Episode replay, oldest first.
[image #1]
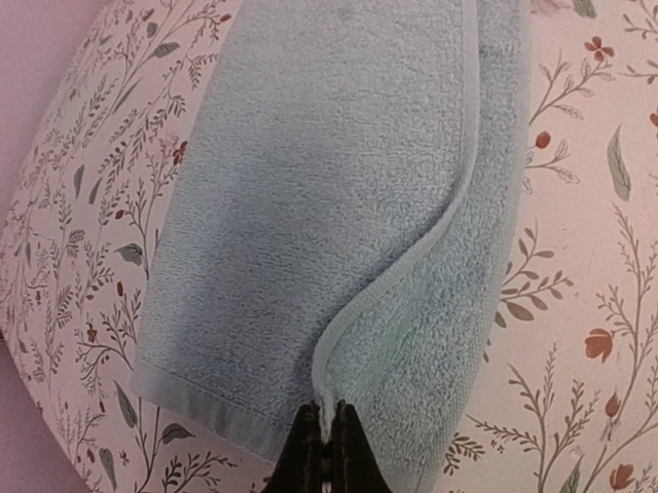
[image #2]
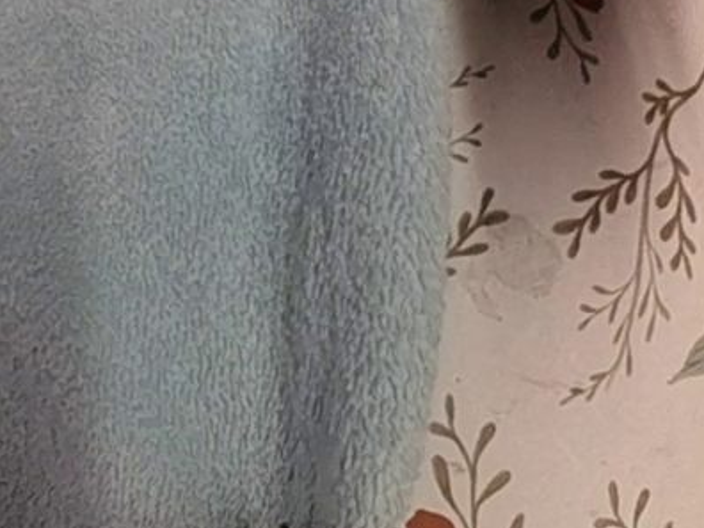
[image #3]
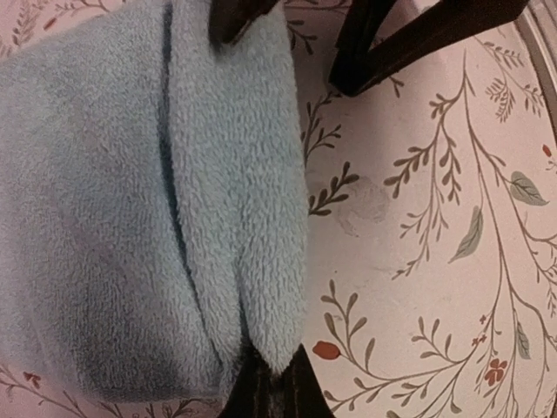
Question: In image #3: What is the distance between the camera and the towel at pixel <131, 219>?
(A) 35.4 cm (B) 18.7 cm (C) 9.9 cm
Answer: (C) 9.9 cm

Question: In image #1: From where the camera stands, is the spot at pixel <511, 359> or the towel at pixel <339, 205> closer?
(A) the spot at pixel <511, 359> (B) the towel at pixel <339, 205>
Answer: (A) the spot at pixel <511, 359>

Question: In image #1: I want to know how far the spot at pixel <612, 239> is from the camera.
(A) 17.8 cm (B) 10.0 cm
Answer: (B) 10.0 cm

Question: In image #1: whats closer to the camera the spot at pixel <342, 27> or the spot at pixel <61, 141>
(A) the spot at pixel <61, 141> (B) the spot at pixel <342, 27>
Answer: (B) the spot at pixel <342, 27>

